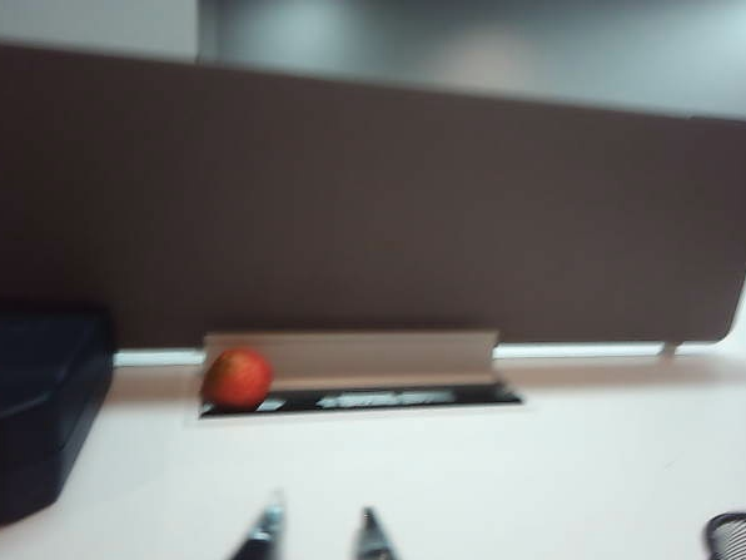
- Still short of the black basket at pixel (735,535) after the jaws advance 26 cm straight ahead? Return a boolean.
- False
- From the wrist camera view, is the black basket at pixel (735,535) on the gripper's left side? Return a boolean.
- False
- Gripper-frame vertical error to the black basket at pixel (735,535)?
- Down by 19.8 cm
